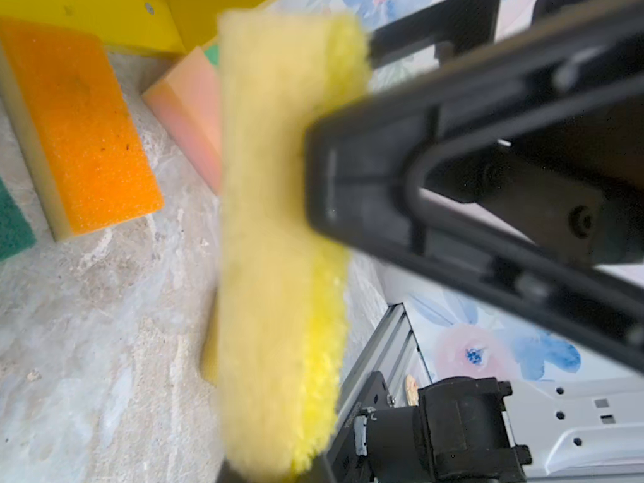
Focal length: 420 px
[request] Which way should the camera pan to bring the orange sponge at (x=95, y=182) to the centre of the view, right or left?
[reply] Left.
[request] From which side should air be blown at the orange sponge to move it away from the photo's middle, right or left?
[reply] Right.
